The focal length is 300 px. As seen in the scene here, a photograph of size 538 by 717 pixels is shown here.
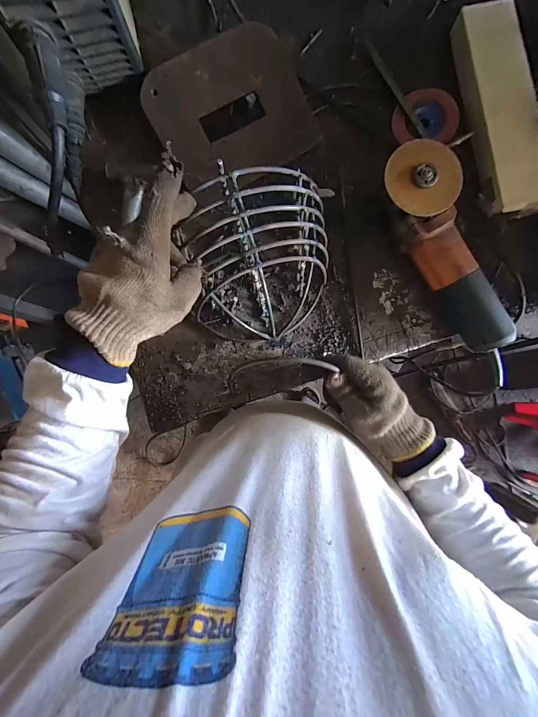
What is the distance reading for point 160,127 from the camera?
1.389 ft

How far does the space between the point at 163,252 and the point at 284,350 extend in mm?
220

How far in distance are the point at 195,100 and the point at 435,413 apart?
4.404 feet

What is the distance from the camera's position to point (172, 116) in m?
0.426

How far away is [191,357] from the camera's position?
42.8cm

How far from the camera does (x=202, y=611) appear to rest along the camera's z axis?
0.526 ft

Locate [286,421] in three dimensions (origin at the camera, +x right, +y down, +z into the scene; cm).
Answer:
(2.0, 7.1, 33.9)

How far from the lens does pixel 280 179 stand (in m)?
0.460

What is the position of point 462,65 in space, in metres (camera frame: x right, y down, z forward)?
(0.293, -0.442, 0.453)

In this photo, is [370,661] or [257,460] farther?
[257,460]

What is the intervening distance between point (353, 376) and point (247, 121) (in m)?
0.401

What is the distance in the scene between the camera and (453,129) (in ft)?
1.463

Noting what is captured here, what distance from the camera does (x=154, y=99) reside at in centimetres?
42.0

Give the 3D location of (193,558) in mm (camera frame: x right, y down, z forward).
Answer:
(-48, 127, 191)

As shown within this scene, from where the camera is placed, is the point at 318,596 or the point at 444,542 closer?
the point at 318,596

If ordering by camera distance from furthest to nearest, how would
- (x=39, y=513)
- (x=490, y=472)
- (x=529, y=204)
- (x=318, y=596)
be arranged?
(x=490, y=472), (x=529, y=204), (x=39, y=513), (x=318, y=596)

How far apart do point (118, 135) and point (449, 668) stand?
0.682 metres

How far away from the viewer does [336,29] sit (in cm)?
46.4

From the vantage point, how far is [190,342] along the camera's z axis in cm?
43.0

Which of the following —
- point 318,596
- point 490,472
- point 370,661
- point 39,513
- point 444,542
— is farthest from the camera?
point 490,472

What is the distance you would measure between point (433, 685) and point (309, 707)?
0.062 m

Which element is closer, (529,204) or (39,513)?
(39,513)

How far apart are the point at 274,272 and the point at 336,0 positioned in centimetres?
43.8
